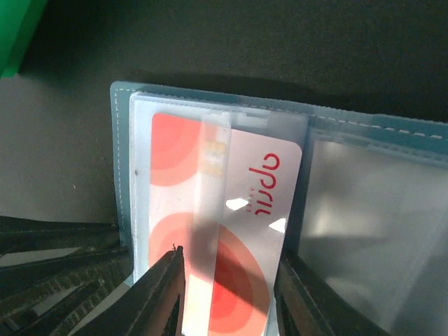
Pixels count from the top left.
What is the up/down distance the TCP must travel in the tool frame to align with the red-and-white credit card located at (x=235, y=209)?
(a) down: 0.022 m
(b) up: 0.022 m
(b)
